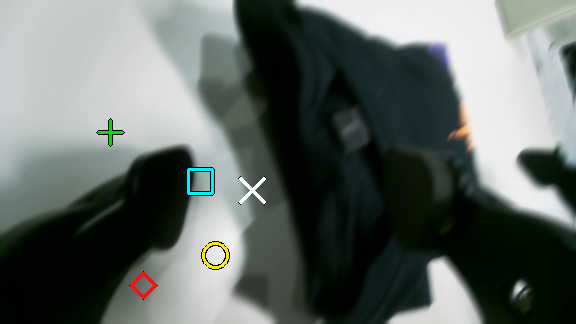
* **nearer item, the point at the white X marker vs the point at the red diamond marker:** The point at the red diamond marker
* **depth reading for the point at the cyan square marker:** 14.6 centimeters
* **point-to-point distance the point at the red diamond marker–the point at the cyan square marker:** 6.0 centimeters
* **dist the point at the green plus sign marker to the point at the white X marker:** 8.3 centimeters
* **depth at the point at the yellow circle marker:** 14.2 centimeters
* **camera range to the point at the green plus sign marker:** 12.7 centimeters
